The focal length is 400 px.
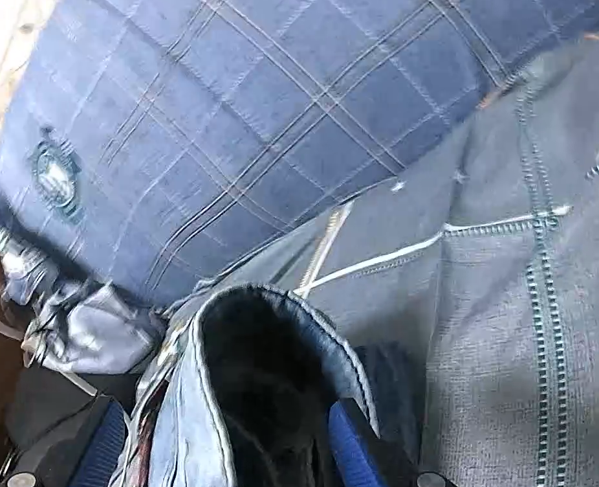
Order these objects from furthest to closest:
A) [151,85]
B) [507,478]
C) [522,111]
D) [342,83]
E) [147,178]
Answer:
[147,178] → [151,85] → [342,83] → [522,111] → [507,478]

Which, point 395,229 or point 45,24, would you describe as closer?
point 395,229

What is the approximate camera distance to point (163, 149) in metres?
0.451

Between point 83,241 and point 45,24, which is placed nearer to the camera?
point 45,24

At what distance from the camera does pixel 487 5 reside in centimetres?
27.1

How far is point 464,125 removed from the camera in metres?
0.336

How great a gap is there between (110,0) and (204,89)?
168 millimetres

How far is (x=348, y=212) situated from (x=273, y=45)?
0.591 feet

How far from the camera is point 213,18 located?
35.3 centimetres

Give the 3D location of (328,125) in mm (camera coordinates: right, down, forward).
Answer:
(32, -116, 383)

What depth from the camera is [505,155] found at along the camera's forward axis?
262mm

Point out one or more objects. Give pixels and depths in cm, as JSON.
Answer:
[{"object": "pillow", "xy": [297, 57], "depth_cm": 35.4}]

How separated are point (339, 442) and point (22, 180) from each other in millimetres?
698

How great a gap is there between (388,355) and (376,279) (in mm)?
78

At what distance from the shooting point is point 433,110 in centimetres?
34.7

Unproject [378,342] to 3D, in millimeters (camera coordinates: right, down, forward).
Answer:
(50, 60, 242)

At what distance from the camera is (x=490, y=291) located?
0.658ft

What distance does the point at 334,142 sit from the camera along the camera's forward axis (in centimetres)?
39.3
